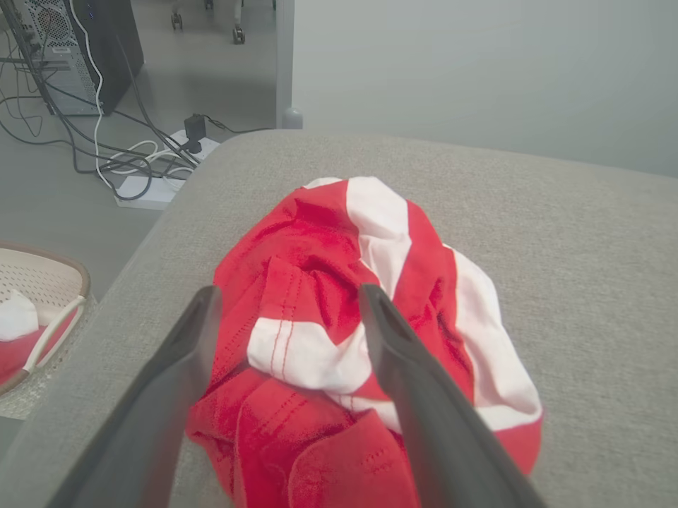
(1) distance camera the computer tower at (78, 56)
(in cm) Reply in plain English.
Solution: The computer tower at (78, 56) has a depth from the camera of 90.8 cm.
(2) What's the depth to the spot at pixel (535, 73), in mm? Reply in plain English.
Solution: The range from the camera to the spot at pixel (535, 73) is 589 mm.
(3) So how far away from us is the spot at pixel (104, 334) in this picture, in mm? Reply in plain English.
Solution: In camera coordinates, the spot at pixel (104, 334) has a depth of 207 mm.
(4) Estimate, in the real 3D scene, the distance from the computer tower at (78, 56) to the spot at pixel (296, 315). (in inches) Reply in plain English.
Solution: distance from the computer tower at (78, 56) to the spot at pixel (296, 315) is roughly 47.2 in
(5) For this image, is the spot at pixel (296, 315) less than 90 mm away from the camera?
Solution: no
